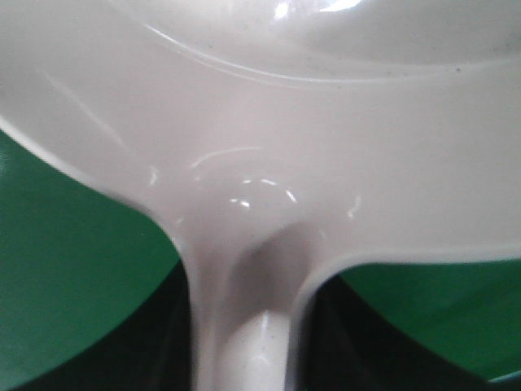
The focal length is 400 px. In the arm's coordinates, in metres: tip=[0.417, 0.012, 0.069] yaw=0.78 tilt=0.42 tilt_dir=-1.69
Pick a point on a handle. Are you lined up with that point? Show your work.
Handle: at (245, 343)
Going straight down, the gripper lands at: (249, 278)
Gap right in the picture ~ 0.006 m
Gap up in the picture ~ -0.001 m
Picture right, in the arm's axes = (cos(yaw), sin(yaw)) = (cos(0.78), sin(0.78)) = (0.711, 0.703)
Picture up, in the arm's axes = (-sin(yaw), cos(yaw)) = (-0.703, 0.711)
Move = gap right * picture right + gap up * picture up = 0.006 * (0.711, 0.703) + (-0.001) * (-0.703, 0.711) = (0.005, 0.004) m
New position = tip + move = (0.417, 0.012) + (0.005, 0.004) = (0.422, 0.016) m
Length of the move = sqrt(0.005**2 + 0.004**2) = 0.006 m
Lined up (within 0.02 m)? 0.006 < 0.02, so yes
